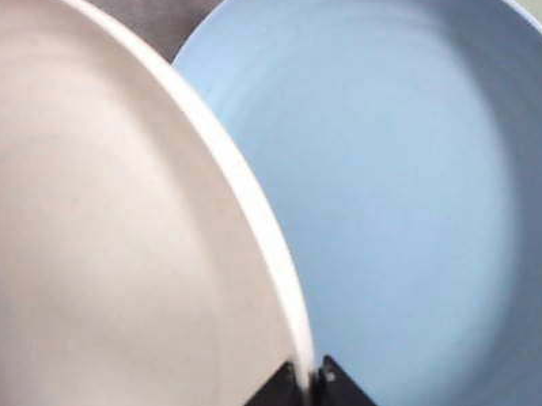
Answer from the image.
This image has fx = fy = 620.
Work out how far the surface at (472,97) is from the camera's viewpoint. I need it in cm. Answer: Approx. 22.2 cm
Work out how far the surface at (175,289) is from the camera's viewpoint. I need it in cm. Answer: Approx. 15.4 cm
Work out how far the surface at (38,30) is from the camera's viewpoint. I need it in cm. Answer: Approx. 15.3 cm
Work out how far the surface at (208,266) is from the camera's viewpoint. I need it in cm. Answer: Approx. 14.7 cm
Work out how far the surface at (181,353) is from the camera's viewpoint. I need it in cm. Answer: Approx. 15.6 cm
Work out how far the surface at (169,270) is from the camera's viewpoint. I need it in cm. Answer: Approx. 15.4 cm
